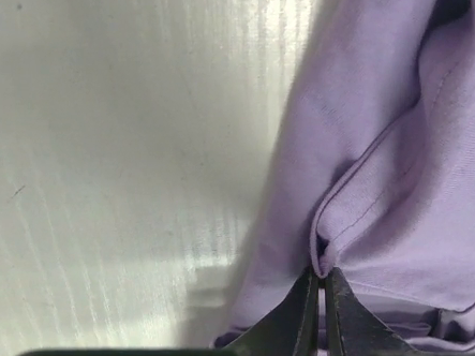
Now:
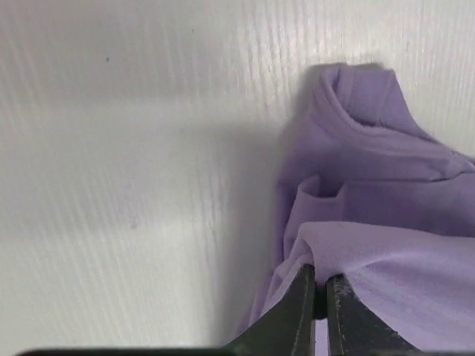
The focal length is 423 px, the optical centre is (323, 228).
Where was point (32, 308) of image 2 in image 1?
out of view
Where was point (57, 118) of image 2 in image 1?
out of view
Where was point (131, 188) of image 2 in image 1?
out of view
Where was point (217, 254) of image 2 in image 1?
hidden
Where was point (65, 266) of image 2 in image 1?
out of view
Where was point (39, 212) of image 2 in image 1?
out of view
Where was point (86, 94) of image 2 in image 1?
out of view
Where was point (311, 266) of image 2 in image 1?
on the gripper
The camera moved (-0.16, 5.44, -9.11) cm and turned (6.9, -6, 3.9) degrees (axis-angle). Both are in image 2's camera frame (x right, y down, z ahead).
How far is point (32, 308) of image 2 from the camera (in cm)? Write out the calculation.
Same point in image 1: out of view, so can't triangulate
Depth by eye ≈ 22.9 cm
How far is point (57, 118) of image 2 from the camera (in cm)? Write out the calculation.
Same point in image 1: out of view, so can't triangulate
Depth by eye ≈ 18.9 cm
